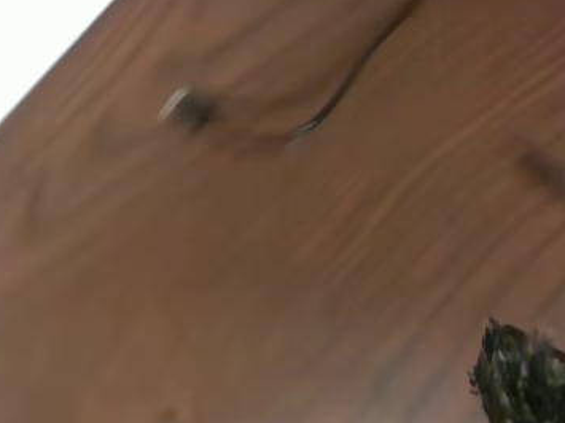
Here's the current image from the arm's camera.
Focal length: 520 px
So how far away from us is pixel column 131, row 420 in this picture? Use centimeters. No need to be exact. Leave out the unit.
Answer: 36
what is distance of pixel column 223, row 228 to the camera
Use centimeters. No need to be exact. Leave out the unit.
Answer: 34
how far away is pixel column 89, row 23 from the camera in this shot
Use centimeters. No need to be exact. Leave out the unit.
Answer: 37
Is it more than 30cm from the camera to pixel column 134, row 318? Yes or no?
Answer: yes
